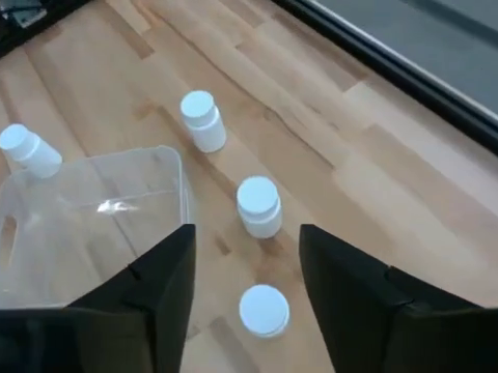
Operator: Give me the depth of the bottle seen at (200, 114).
(A) 35.6 cm
(B) 17.4 cm
Robot: (A)
Operator: How far is the bottle seen at (200, 114) laterally from where the fingertips are?
(A) left 3.4 cm
(B) right 3.4 cm
Robot: (A)
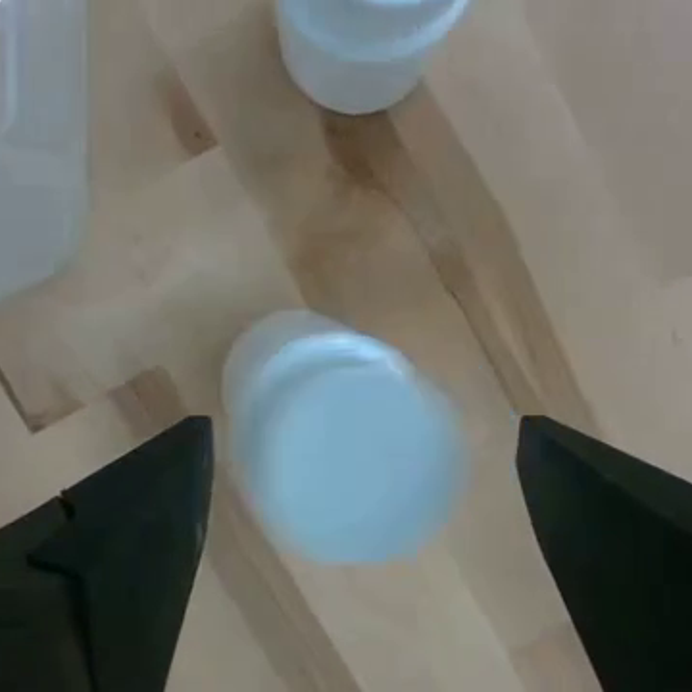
Operator: Give me the depth of the bottle seen at (356, 45).
(A) 53.9 cm
(B) 25.5 cm
(C) 5.7 cm
(D) 12.0 cm
Robot: (D)
Operator: How far is the bottle seen at (356, 45) laterally from where the fingertips are?
Robot: Left 0.4 cm.
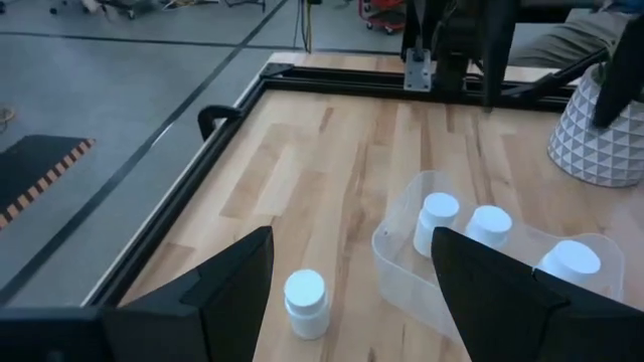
Operator: Give me the depth of the bottle seen at (305, 291).
(A) 6.2 cm
(B) 29.4 cm
(C) 13.5 cm
Robot: (B)
Operator: How far is the bottle seen at (305, 291) laterally from where the fingertips are?
(A) right 2.8 cm
(B) left 2.8 cm
Robot: (B)
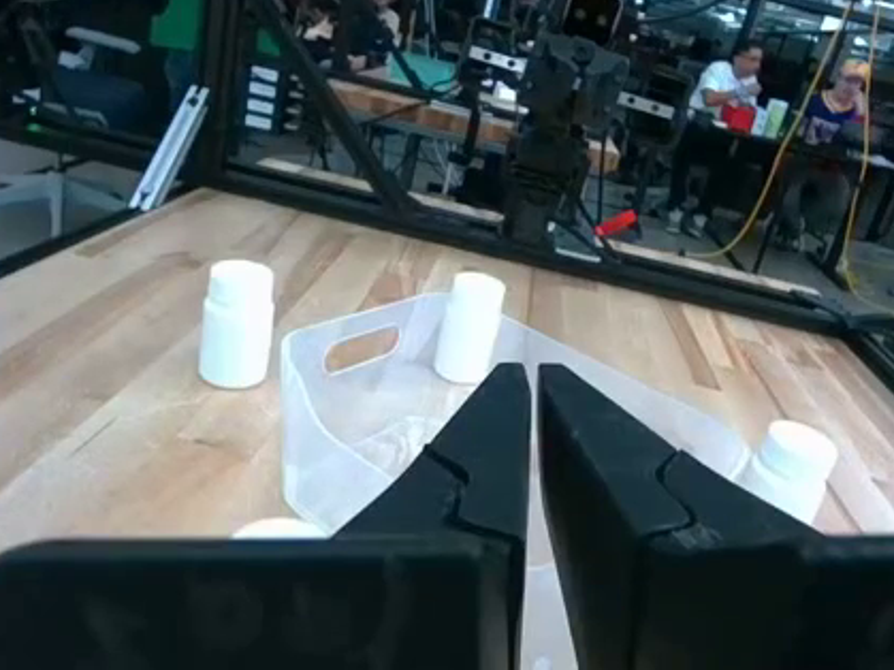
Operator: Give me the depth of the bottle seen at (240, 306).
(A) 22.4 cm
(B) 74.2 cm
(C) 135.0 cm
(D) 40.7 cm
Robot: (D)
Operator: How far is the bottle seen at (240, 306) laterally from where the fingertips are?
(A) right 15.1 cm
(B) left 15.1 cm
Robot: (B)
